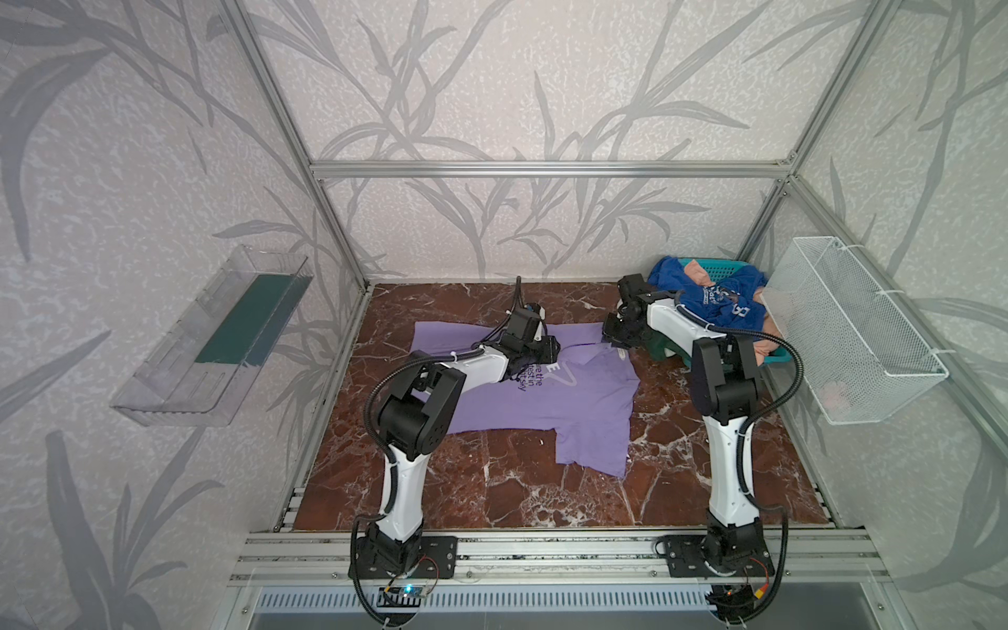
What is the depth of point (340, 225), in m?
1.091
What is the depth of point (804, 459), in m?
0.922
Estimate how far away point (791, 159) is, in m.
0.950
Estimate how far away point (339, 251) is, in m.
1.140
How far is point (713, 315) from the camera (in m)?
1.061
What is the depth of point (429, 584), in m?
0.723
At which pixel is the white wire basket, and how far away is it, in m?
(855, 369), 0.784 m
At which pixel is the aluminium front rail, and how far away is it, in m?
(804, 557), 0.767 m
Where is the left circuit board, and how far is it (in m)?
(410, 595), 0.714 m
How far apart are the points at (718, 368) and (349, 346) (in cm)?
96.3
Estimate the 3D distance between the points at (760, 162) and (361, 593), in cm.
129.1
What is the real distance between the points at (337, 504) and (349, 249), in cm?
69.9
